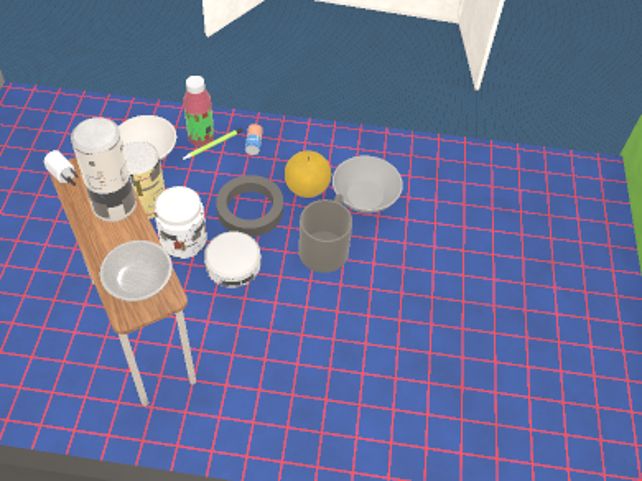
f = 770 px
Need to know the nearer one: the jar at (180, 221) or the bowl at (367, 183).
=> the jar
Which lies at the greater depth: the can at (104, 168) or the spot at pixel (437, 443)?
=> the spot at pixel (437, 443)
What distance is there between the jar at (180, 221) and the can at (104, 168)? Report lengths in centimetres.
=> 28.2 cm
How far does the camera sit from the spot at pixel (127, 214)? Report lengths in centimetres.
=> 92.3 cm
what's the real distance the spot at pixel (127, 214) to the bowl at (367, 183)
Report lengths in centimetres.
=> 49.0 cm
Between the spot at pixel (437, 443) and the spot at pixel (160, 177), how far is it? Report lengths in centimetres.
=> 56.4 cm
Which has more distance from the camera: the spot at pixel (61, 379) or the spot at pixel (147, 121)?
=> the spot at pixel (147, 121)
